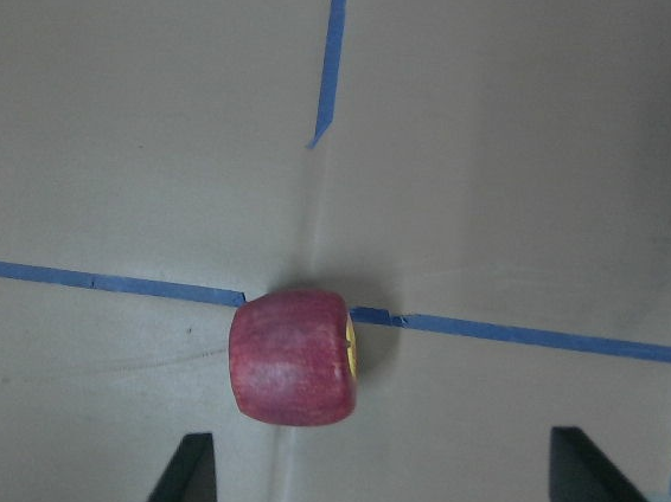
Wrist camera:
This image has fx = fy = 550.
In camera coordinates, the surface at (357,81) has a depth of 33.6 centimetres.
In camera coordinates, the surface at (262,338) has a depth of 28.5 centimetres.
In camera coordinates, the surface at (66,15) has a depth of 34.7 centimetres.
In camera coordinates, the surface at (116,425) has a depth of 36.1 centimetres.
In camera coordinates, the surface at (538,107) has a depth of 32.9 centimetres.
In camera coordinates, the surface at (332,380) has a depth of 28.1 centimetres.
